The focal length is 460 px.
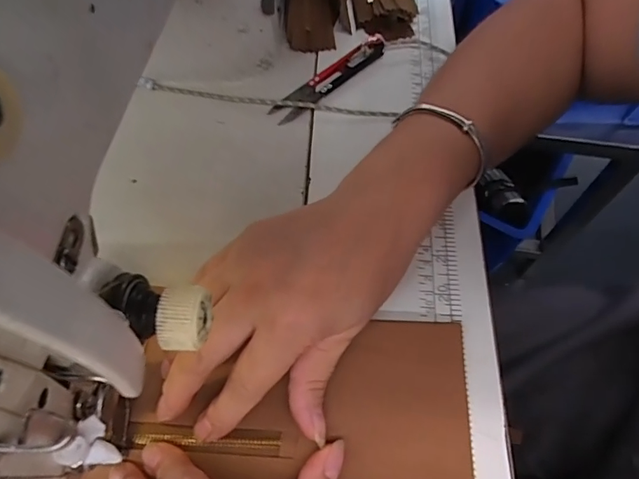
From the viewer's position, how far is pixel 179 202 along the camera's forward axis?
12.34 inches

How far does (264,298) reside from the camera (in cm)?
20.1

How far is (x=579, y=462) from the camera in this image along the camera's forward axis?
38.5 cm

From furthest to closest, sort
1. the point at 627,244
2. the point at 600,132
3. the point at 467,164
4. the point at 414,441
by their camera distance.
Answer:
the point at 627,244, the point at 600,132, the point at 467,164, the point at 414,441

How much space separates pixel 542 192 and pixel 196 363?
28.31 inches

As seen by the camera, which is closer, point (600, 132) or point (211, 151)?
point (211, 151)

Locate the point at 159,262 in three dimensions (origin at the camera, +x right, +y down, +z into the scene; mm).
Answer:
(-100, 14, 285)

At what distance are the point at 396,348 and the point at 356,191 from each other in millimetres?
90

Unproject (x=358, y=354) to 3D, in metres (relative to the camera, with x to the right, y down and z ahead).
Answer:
(0.022, 0.063, 0.251)

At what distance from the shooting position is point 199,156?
1.078ft

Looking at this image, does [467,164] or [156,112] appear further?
[156,112]

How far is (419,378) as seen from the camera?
0.244 metres

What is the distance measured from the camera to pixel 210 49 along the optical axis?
0.328 m

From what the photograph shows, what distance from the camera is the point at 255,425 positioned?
9.35 inches

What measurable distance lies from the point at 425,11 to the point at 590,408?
362 millimetres

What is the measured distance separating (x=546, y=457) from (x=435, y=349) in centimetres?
23.1

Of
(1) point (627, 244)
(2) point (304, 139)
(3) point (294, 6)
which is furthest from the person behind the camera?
(1) point (627, 244)

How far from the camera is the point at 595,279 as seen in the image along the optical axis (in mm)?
1182

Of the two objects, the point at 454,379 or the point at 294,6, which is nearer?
the point at 454,379

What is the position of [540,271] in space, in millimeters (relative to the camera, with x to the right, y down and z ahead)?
(578, 84, 1196)

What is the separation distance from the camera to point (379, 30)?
0.369 metres

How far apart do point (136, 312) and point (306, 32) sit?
0.996 ft

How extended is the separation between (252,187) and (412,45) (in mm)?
173
